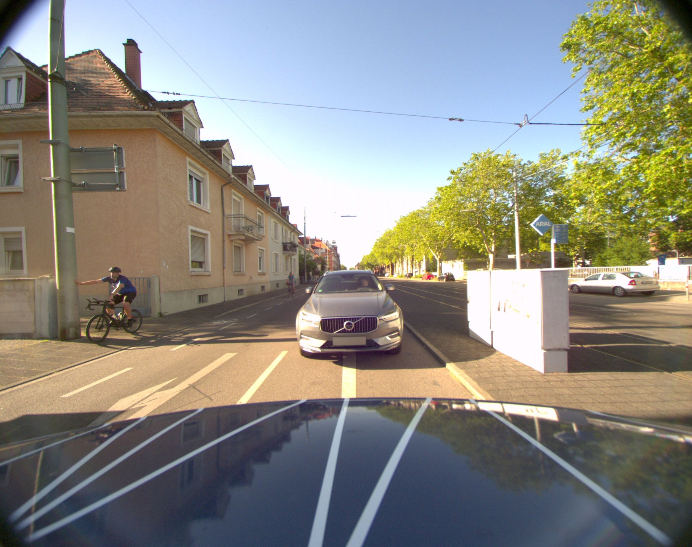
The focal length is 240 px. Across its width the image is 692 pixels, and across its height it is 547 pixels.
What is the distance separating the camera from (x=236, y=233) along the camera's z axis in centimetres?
1442

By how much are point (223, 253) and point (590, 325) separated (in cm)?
1566

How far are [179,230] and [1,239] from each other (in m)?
6.27

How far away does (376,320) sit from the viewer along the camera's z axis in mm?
3942

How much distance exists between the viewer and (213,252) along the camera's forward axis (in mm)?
13024

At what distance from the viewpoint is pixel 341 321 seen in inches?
152

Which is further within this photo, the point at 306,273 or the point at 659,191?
the point at 306,273

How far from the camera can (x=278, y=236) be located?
2511 centimetres

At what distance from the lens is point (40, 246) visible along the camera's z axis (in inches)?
364

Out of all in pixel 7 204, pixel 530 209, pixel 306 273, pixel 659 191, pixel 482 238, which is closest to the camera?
pixel 7 204

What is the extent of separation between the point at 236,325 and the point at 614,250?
30.4 m

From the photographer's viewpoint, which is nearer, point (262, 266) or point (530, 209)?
point (262, 266)

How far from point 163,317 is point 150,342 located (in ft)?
11.0

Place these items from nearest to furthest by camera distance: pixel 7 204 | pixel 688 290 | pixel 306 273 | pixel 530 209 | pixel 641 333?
pixel 641 333
pixel 7 204
pixel 688 290
pixel 530 209
pixel 306 273

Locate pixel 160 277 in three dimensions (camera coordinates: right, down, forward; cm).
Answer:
(-721, 4, 936)

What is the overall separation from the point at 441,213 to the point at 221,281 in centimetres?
2525

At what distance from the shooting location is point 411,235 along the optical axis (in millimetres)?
43773

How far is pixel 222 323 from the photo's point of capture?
9030 mm

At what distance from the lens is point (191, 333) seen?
7.56m

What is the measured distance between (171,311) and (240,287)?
243 inches

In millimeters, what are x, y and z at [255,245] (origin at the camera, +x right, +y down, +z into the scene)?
(-7134, -2368, 18888)

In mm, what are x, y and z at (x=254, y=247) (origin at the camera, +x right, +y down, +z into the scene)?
(-7126, -2158, 18666)

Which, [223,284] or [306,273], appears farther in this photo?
[306,273]
